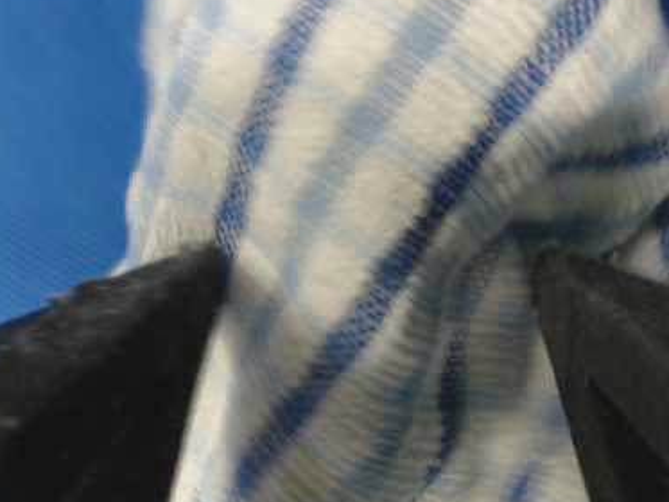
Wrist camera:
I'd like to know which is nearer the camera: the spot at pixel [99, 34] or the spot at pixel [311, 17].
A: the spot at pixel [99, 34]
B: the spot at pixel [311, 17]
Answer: B
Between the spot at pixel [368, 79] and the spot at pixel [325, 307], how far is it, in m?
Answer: 0.030 m.
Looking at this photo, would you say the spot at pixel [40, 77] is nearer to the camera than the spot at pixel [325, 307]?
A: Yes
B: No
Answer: B
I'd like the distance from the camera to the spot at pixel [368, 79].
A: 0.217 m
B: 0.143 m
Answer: B
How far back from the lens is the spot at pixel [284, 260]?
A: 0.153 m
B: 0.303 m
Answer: A
